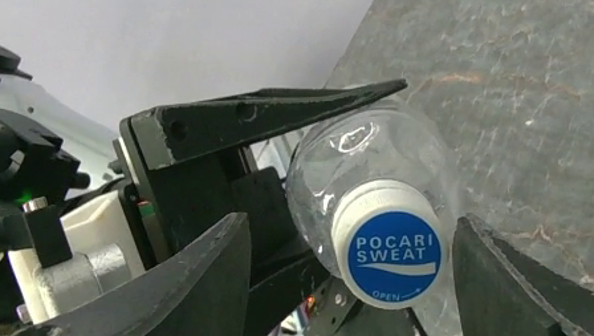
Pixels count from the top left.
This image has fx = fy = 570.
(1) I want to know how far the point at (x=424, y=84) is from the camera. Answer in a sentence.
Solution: In camera coordinates, the point at (x=424, y=84) has a depth of 51.6 cm.
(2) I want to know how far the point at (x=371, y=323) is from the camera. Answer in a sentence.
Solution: In camera coordinates, the point at (x=371, y=323) has a depth of 45.6 cm.
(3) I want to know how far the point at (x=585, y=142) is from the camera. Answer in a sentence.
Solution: In camera coordinates, the point at (x=585, y=142) has a depth of 32.8 cm.
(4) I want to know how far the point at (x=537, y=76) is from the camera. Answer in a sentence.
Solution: In camera coordinates, the point at (x=537, y=76) has a depth of 38.6 cm.
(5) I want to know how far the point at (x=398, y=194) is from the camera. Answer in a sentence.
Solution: In camera coordinates, the point at (x=398, y=194) has a depth of 15.1 cm.
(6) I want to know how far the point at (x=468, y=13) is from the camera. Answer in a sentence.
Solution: In camera coordinates, the point at (x=468, y=13) has a depth of 49.4 cm.
